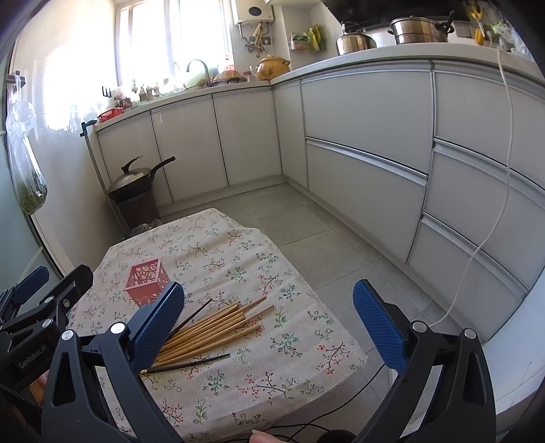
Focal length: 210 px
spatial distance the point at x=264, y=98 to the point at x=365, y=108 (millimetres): 849
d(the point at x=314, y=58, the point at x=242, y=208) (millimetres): 1408
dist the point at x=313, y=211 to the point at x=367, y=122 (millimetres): 644
